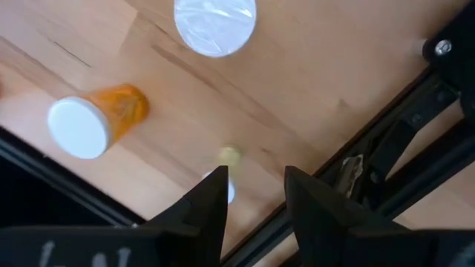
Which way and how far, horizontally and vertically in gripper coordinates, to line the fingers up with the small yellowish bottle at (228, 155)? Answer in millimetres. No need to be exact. left: 19 millimeters; down: 42 millimeters
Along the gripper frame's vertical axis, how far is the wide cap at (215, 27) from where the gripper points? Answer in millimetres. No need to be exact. up: 64 millimeters
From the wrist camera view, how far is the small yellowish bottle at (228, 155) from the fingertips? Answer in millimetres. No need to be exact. 119 millimeters
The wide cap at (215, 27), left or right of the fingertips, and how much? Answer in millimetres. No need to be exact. left: 22 millimeters
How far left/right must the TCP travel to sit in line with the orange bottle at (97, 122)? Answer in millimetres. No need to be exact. left: 101 millimeters
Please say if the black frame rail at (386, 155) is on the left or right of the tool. right
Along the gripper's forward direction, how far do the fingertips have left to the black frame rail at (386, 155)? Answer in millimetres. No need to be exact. 60 millimeters
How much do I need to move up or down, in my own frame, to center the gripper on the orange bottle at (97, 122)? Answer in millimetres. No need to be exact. up: 9 millimeters
